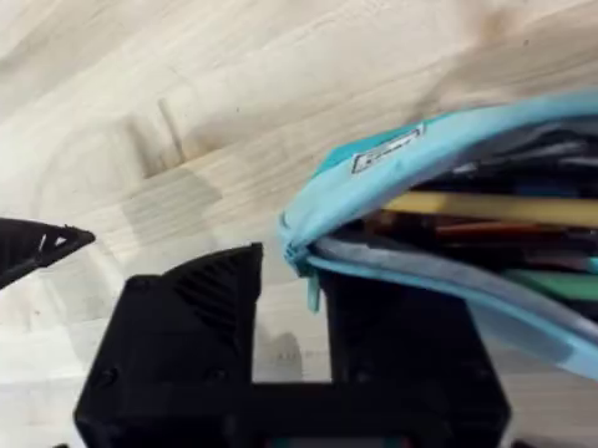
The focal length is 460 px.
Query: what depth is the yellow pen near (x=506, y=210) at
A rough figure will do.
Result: Looks like 7 in.
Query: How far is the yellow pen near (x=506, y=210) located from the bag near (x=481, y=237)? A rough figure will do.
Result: Looks like 1 in.
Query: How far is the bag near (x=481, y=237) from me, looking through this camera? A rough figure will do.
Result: The camera is 8 in from the bag near (x=481, y=237).
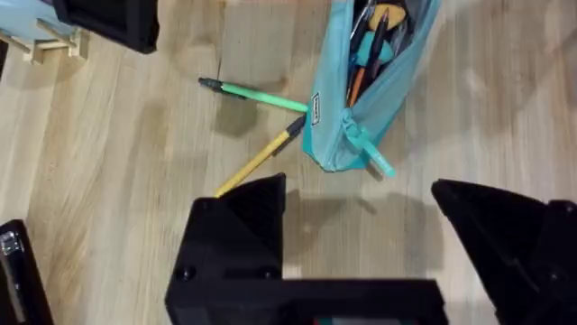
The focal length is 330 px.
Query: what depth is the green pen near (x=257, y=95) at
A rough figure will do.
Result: Looks like 15 in.
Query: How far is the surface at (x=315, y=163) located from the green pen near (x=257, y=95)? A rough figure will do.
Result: Looks like 4 in.
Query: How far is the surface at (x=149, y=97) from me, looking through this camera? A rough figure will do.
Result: The camera is 17 in from the surface at (x=149, y=97).
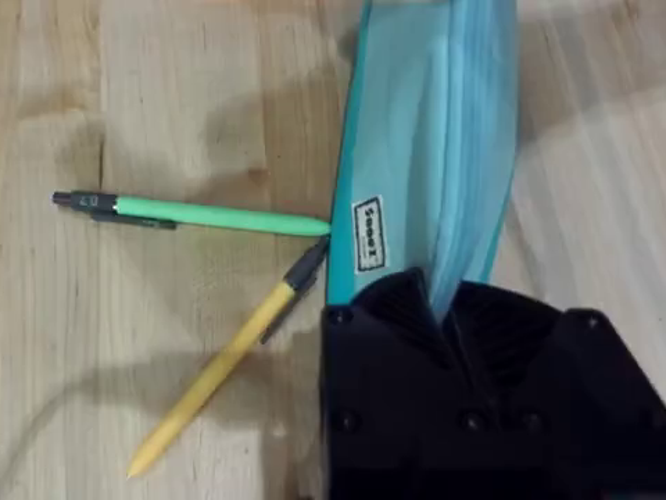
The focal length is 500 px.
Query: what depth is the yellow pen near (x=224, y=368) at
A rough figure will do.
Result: Looks like 10 in.
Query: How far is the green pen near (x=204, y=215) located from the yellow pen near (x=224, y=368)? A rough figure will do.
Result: Looks like 3 in.
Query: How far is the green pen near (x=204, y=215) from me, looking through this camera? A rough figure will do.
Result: The camera is 10 in from the green pen near (x=204, y=215).
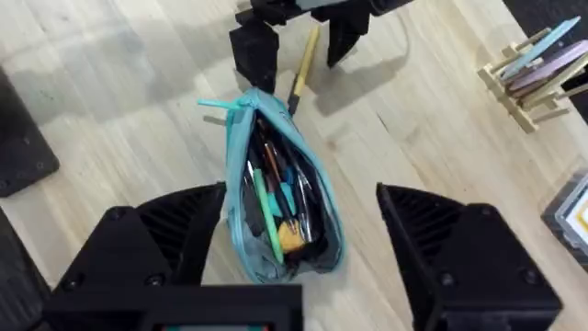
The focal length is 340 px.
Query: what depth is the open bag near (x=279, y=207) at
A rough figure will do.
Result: Looks like 16 in.
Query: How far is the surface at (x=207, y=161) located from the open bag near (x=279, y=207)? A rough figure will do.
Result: Looks like 4 in.
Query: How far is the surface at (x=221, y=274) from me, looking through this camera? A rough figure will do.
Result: The camera is 16 in from the surface at (x=221, y=274).
